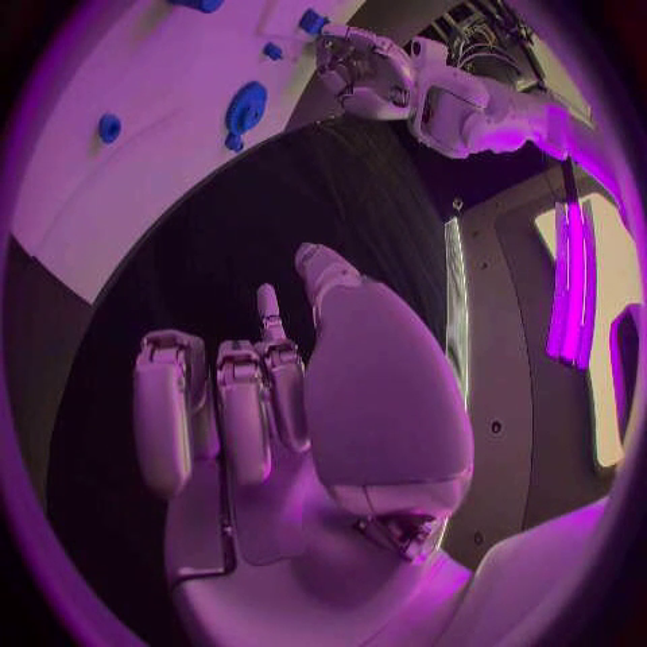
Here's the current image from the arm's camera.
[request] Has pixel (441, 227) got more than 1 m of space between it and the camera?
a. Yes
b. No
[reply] a. Yes
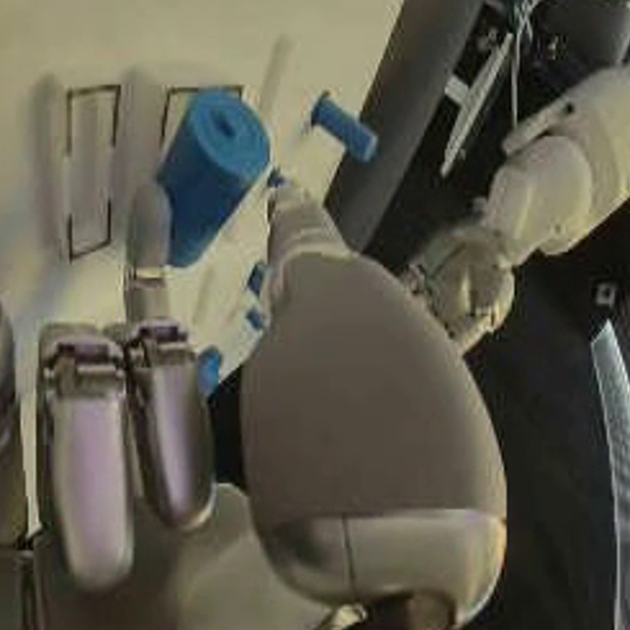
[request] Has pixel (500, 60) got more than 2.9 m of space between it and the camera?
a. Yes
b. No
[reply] b. No
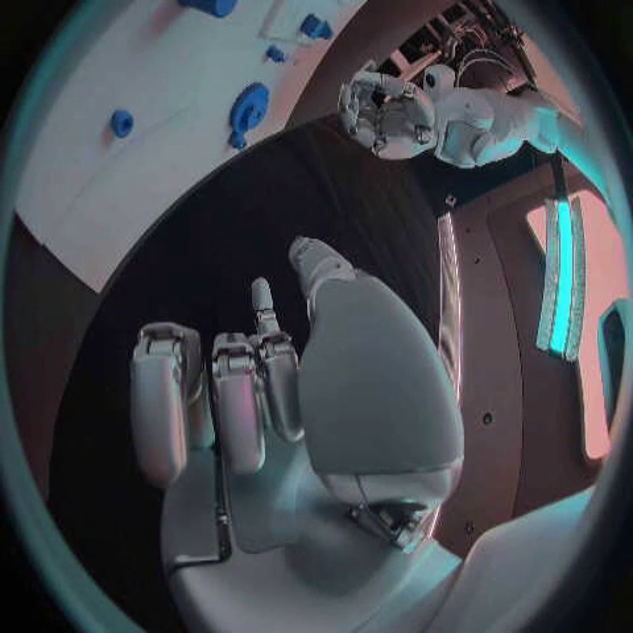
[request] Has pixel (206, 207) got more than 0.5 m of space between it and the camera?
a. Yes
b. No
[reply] b. No
